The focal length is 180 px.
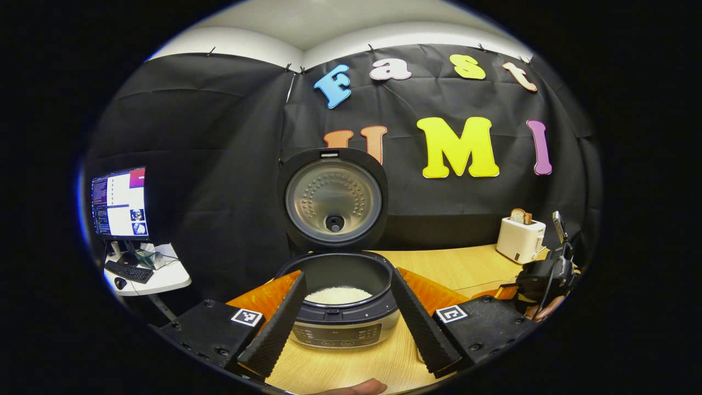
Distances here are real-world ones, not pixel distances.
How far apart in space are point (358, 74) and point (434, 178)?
77.4 cm

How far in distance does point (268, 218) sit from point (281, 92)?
0.914 m

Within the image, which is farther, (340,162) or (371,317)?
(340,162)

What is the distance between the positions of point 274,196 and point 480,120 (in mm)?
1112

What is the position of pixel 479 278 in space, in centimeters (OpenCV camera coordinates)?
(38.5, 26.9, 35.3)

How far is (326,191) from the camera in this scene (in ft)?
1.098

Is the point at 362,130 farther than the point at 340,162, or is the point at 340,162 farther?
the point at 362,130

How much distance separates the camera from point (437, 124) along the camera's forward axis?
0.595 meters

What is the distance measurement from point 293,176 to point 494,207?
722mm

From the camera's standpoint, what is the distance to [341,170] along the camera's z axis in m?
0.309

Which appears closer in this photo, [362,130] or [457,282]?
[457,282]

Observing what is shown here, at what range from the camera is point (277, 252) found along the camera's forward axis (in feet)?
3.050

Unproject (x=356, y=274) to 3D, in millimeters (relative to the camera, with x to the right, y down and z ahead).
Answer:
(16, 179, 332)

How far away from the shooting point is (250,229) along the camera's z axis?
79.6 centimetres

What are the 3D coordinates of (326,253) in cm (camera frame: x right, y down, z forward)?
(-4.9, 12.9, 34.6)

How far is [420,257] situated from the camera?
0.602 metres

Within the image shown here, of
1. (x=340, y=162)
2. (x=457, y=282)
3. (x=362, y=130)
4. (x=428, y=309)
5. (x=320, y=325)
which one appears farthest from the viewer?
(x=362, y=130)

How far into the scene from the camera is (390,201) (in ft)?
2.351

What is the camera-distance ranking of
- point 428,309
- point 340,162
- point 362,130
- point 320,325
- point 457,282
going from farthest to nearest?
point 362,130 → point 457,282 → point 340,162 → point 320,325 → point 428,309

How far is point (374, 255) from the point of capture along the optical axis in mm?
335

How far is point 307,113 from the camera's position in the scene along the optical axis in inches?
35.32

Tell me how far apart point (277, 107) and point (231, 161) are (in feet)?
1.603

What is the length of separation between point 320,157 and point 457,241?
66.9 cm
